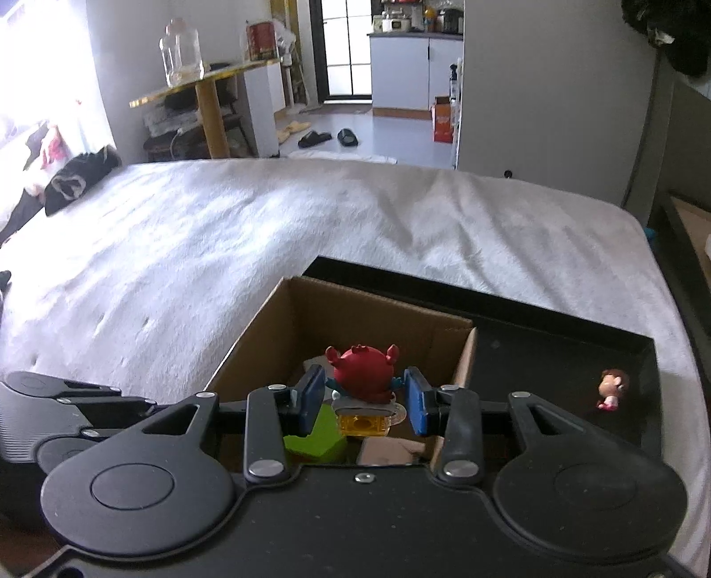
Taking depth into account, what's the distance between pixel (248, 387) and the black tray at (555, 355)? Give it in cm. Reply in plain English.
The vector from pixel (248, 387) to the black tray at (555, 355) has a length of 29.7 cm.
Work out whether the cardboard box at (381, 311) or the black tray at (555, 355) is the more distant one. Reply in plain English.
Of the cardboard box at (381, 311) and the black tray at (555, 355), the camera is farther from the black tray.
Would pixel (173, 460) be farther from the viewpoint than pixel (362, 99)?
Nope.
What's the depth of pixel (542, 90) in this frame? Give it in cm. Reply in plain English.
The depth of pixel (542, 90) is 110.4 cm.
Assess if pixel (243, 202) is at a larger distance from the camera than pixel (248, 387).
Yep.
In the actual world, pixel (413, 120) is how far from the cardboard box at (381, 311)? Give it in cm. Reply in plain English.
The 3D distance between pixel (413, 120) and the cardboard box at (381, 311) comes to 261.5 cm.
